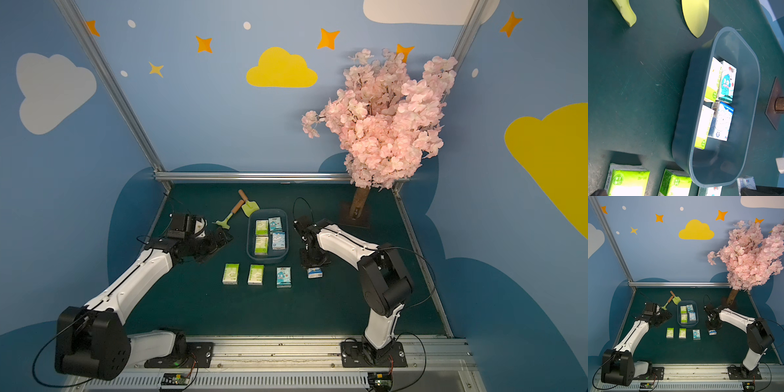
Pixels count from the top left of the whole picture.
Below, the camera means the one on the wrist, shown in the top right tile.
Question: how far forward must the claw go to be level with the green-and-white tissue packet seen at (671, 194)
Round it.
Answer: 3 in or so.

